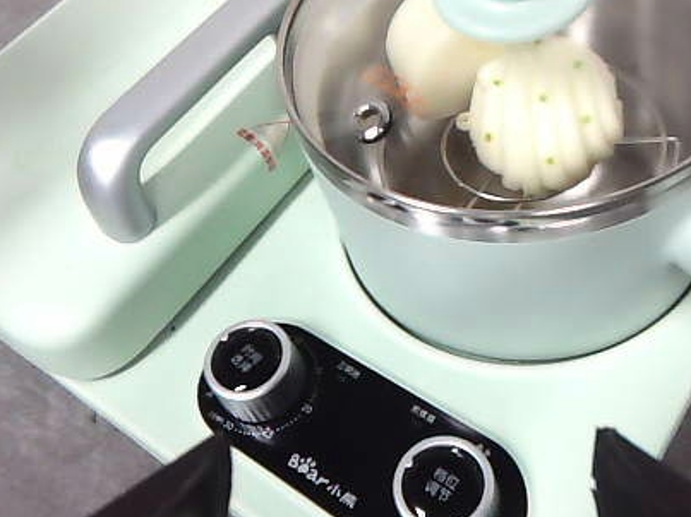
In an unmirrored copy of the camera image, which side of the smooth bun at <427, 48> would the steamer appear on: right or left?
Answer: right
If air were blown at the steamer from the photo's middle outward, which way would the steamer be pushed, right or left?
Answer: right
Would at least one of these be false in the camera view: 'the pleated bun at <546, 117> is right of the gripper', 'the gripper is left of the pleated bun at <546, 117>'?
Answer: no
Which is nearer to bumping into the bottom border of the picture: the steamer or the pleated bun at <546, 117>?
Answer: the steamer
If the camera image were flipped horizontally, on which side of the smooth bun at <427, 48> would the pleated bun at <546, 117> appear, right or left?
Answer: left
